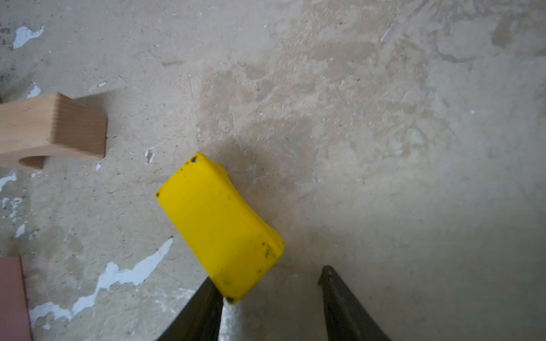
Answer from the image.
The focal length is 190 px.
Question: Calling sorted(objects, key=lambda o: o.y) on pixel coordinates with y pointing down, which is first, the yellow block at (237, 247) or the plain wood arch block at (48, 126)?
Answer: The plain wood arch block

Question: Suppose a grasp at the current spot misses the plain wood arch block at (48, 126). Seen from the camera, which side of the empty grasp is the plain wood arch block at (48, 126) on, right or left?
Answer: Left

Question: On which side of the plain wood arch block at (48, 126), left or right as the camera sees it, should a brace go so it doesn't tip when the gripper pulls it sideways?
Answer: Right

